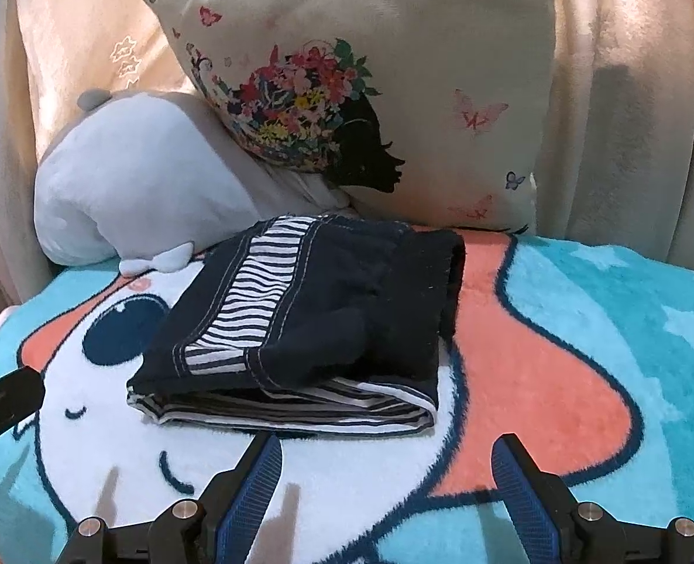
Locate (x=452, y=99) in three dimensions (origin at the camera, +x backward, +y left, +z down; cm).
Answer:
(-22.9, -7.1, -13.5)

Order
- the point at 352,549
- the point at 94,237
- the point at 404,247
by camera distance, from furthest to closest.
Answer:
1. the point at 94,237
2. the point at 404,247
3. the point at 352,549

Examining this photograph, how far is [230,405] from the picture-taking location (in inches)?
6.65

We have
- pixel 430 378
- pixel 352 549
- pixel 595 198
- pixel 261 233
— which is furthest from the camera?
pixel 595 198

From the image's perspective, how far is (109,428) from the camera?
17.5 cm

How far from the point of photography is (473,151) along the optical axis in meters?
0.259

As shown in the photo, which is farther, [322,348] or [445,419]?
[445,419]

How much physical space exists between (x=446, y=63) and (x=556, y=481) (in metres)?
0.248

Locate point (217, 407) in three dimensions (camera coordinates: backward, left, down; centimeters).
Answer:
(-16.9, 6.8, 6.2)

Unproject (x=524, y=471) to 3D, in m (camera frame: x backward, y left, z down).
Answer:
(-0.079, -0.048, 0.050)

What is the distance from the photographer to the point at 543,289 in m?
0.238

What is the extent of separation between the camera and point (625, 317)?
20.6 cm

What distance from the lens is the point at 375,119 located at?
0.254m

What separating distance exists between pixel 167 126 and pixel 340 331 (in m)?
0.294

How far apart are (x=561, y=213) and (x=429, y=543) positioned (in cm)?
32.3

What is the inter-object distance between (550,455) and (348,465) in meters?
0.097

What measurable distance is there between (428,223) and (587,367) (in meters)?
0.201

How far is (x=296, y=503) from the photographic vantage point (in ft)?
0.432

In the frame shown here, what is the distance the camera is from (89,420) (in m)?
0.181

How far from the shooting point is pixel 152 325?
26.3cm

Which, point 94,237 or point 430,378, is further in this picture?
point 94,237

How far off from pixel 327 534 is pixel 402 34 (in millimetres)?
286
